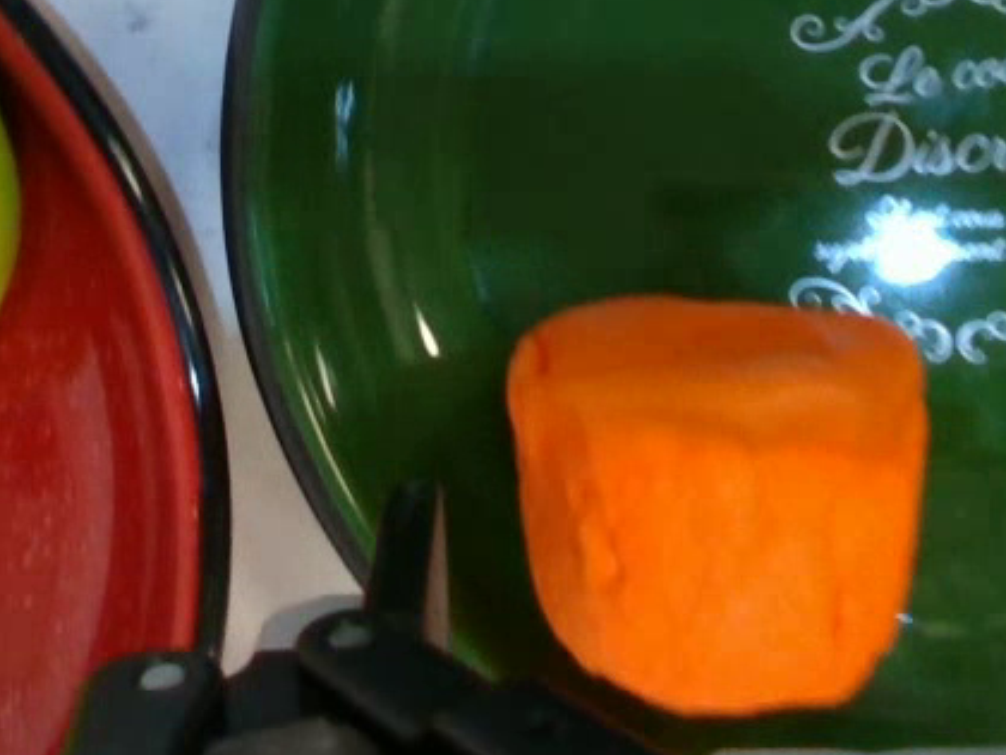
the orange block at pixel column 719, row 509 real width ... 6 cm.
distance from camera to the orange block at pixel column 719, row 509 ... 19 cm.
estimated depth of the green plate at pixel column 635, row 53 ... 25 cm.
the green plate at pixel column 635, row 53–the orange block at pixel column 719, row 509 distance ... 9 cm.
